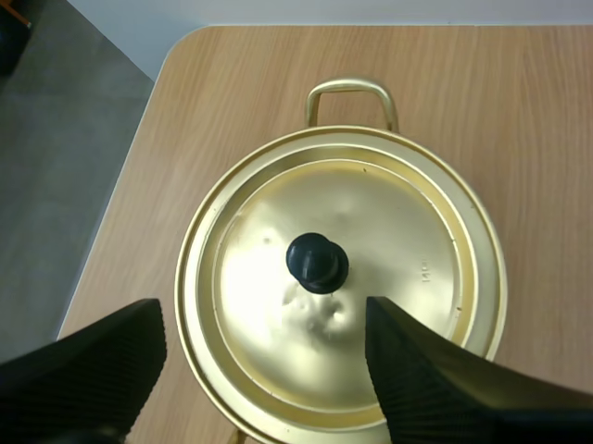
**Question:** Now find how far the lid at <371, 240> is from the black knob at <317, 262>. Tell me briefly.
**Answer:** Just about 0.04 meters.

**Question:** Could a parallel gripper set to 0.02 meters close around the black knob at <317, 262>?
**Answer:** nope

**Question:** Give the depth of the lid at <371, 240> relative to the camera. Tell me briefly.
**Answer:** Depth: 0.19 meters.

